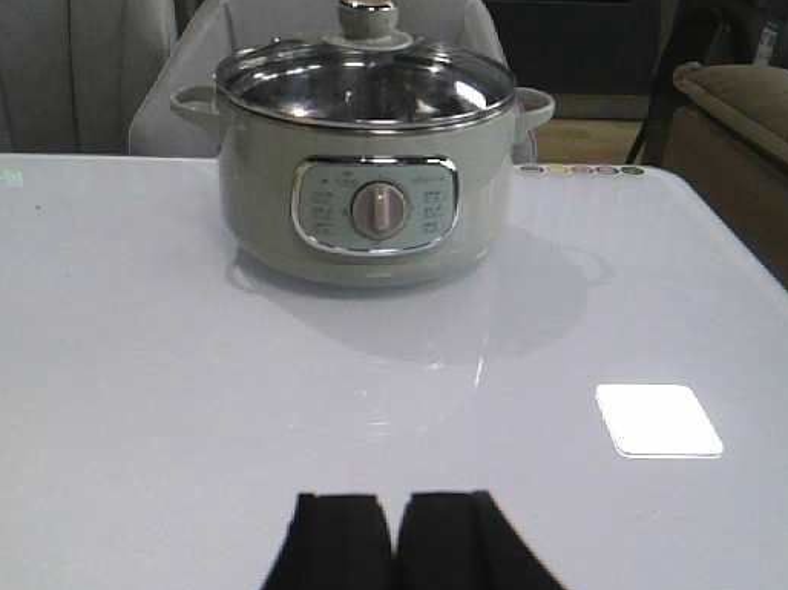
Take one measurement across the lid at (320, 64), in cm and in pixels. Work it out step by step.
Real span ≈ 22.8 cm
Edges: (221, 64), (500, 64)
Apparent span = 500 − 221 = 279 px
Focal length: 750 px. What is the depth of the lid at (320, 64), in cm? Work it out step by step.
Distance from the camera = focal length × real span / apparent span = 750 × 22.8 / 279 = 61.3 cm
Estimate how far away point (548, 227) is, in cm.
72.3
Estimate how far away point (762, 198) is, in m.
1.317
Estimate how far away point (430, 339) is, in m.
0.557
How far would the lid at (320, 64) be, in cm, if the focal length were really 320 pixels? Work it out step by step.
Distance from the camera = focal length × real span / apparent span = 320 × 22.8 / 279 = 26.2 cm
